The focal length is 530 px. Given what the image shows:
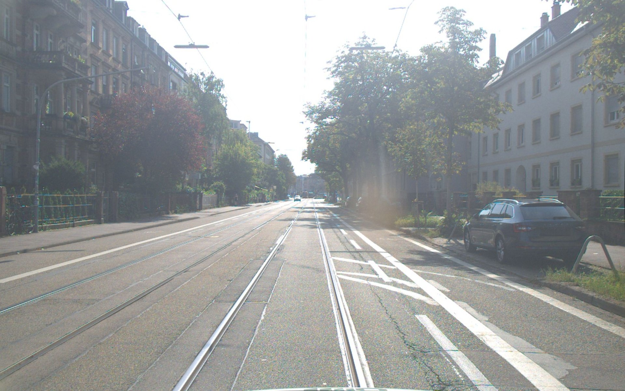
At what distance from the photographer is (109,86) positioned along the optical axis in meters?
43.2

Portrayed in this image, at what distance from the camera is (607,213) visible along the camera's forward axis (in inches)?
694

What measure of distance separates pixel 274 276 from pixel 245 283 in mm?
882

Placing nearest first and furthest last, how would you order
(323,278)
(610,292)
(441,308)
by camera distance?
(441,308), (610,292), (323,278)

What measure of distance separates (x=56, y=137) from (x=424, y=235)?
22392mm

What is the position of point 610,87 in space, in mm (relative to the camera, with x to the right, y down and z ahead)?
(5004, -1700, 8985)

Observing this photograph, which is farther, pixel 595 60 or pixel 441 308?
pixel 595 60

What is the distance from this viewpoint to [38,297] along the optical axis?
782cm

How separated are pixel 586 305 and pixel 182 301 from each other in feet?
19.5

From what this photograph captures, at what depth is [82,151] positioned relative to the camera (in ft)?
112

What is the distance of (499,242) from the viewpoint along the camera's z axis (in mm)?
13013

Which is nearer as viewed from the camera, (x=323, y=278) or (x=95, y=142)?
(x=323, y=278)

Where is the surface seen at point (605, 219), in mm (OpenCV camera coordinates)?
(9153, 821, 16701)

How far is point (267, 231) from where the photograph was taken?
23.0m

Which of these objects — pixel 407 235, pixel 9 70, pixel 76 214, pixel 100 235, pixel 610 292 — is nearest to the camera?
pixel 610 292

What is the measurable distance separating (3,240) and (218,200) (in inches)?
1711

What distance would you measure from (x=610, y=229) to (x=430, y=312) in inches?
478

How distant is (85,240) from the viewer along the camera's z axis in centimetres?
1870

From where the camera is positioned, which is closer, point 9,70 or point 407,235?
point 407,235

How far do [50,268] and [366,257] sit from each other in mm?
7305

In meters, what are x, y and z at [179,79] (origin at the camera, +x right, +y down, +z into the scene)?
(-16.99, -13.22, 64.55)

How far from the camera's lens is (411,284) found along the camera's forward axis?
927 cm

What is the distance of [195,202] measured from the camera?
4675 centimetres
